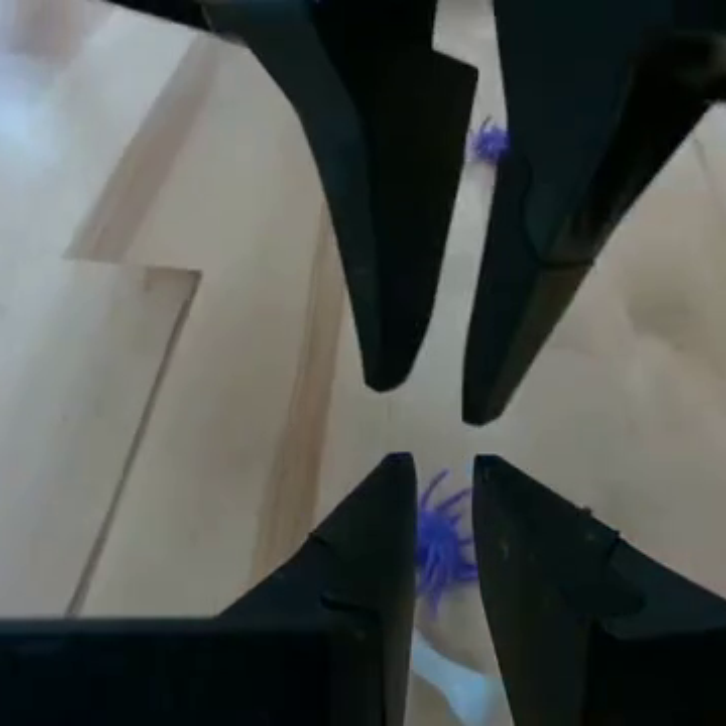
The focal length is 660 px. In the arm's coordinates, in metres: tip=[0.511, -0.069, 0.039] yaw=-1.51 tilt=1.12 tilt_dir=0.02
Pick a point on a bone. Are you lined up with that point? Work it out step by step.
Bone: pixel (472, 688)
Where the gripper would land if lowered straight down: (418, 588)
Offset right in the picture ≈ 0.010 m
Offset up in the picture ≈ -0.020 m
Picture right, in the arm's axes = (cos(yaw), sin(yaw)) = (cos(-1.51), sin(-1.51)) = (0.061, -0.998)
Picture up, in the arm's axes = (-sin(yaw), cos(yaw)) = (0.998, 0.061)
Move = offset right × picture right + offset up × picture up = 0.010 × (0.061, -0.998) + (-0.020) × (0.998, 0.061) = (-0.019, -0.011) m
Goal = tip + move = (0.511, -0.069) + (-0.019, -0.011) = (0.492, -0.080) m
Length of the move = √((-0.019)² + (-0.011)²) = 0.022 m
Lined up (within 0.02 m)? 0.022 ≥ 0.02, so no
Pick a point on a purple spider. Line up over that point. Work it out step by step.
Purple spider: pixel (446, 567)
Where the gripper would land if lowered straight down: (418, 588)
Offset right in the picture ≈ 0.006 m
Offset up in the picture ≈ 0.006 m
Picture right, in the arm's axes = (cos(yaw), sin(yaw)) = (cos(-1.51), sin(-1.51)) = (0.061, -0.998)
Picture up, in the arm's axes = (-sin(yaw), cos(yaw)) = (0.998, 0.061)
Move = offset right × picture right + offset up × picture up = 0.006 × (0.061, -0.998) + 0.006 × (0.998, 0.061) = (0.006, -0.006) m
Goal = tip + move = (0.511, -0.069) + (0.006, -0.006) = (0.517, -0.075) m
Length of the move = √(0.006² + (-0.006)²) = 0.008 m
Already lined up (within 0.02 m)? 0.008 < 0.02, so yes
